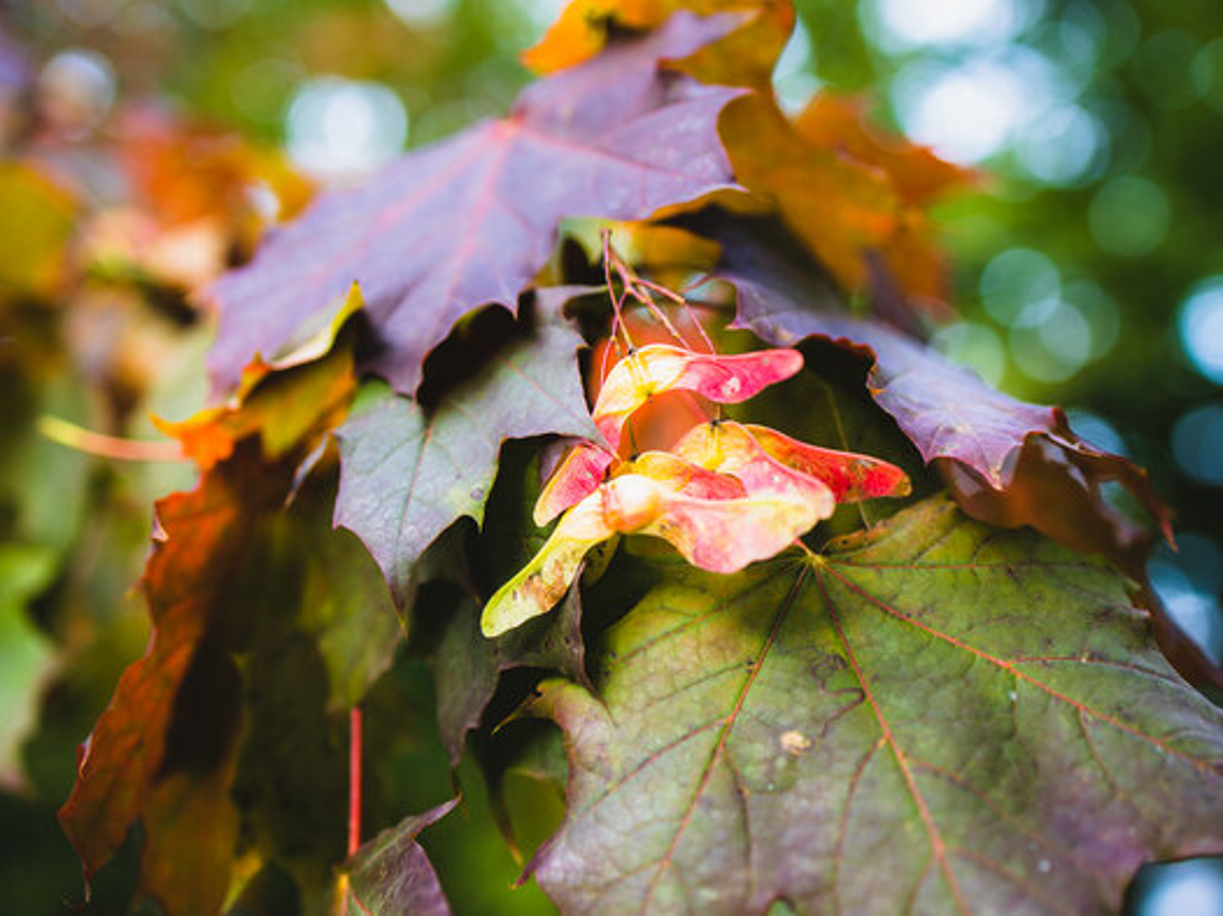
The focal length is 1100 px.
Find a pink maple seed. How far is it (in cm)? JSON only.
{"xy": [646, 385], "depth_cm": 16.4}
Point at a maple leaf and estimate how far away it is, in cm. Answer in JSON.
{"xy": [490, 206], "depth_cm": 22.0}
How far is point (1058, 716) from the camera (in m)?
0.15
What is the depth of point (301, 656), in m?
0.21
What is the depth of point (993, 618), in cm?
16.5
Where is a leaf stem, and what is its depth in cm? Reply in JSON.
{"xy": [355, 784], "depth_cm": 19.8}
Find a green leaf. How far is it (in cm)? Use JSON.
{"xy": [450, 448], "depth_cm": 17.7}
